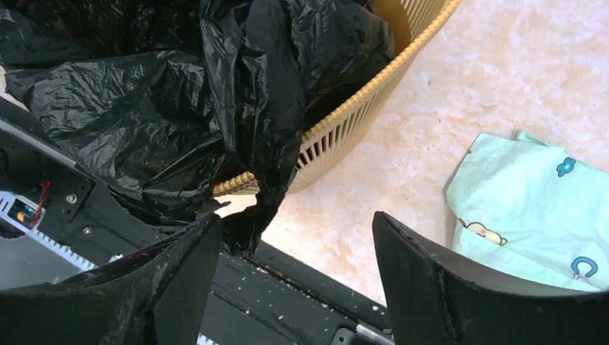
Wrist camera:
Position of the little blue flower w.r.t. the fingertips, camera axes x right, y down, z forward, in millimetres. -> [323, -28, 227]
